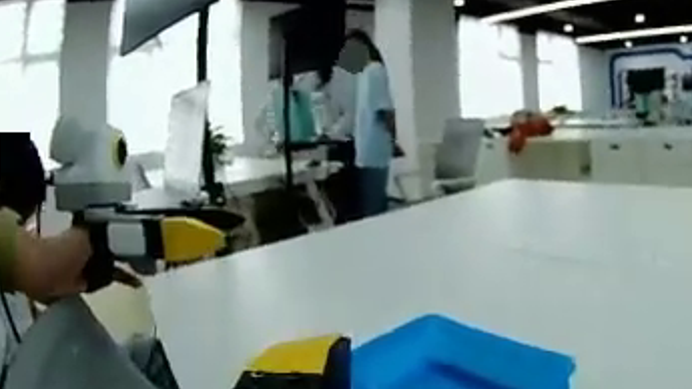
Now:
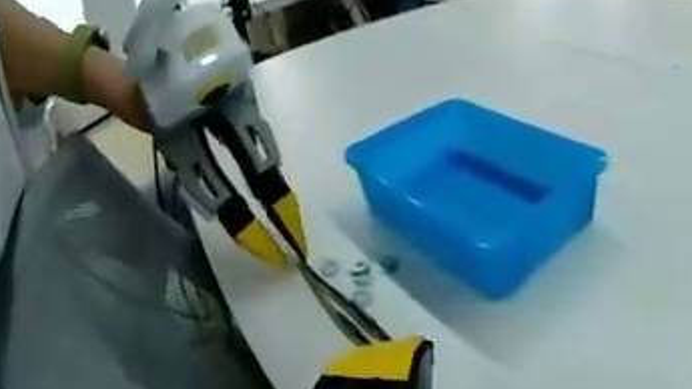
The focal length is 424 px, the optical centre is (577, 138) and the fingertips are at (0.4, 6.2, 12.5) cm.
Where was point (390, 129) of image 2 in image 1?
[374, 341]
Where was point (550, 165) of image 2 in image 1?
[525, 372]
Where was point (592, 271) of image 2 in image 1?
out of view
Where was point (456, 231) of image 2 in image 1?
out of view
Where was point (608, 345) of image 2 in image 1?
out of view
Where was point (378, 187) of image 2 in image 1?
out of view
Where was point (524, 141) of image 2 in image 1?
[499, 351]
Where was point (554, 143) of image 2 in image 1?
[527, 352]
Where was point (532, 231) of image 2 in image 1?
out of view
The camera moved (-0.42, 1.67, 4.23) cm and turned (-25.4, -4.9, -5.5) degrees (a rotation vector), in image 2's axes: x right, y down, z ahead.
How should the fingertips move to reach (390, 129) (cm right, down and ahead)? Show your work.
Match in image 1: (374, 341)
Lens distortion: too large to triangulate
Estimated depth: about 31.9 cm
Right of the camera: about -15.1 cm
Down from the camera: about -0.8 cm
Offset = (right, down, depth) - fingertips = (-15.1, -0.8, 31.9) - (0.4, 6.2, 12.5) = (-15.5, -7.0, 19.4) cm
Is that point where the fingertips would close? no
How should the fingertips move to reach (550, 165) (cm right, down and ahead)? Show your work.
Match in image 1: (525, 372)
Lens distortion: too large to triangulate
Estimated depth: about 31.6 cm
Right of the camera = (x - centre x) * depth / focal length = (550 - 577) * 31.6 / 424 = -2.0 cm
Down from the camera = (y - centre y) * depth / focal length = (165 - 138) * 31.6 / 424 = 2.0 cm
Offset = (right, down, depth) - fingertips = (-2.0, 2.0, 31.6) - (0.4, 6.2, 12.5) = (-2.4, -4.2, 19.1) cm
Is that point where the fingertips would close? no
